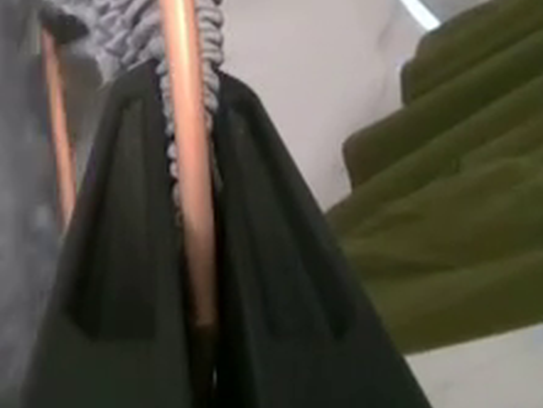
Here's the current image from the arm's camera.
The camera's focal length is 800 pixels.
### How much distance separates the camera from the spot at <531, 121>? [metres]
0.530 metres

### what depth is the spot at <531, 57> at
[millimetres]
564 millimetres

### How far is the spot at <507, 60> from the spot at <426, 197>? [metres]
0.113 metres

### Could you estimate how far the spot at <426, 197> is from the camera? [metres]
0.567 metres

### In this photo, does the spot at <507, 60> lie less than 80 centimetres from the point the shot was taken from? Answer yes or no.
Yes

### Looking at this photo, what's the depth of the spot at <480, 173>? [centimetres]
52.9 centimetres

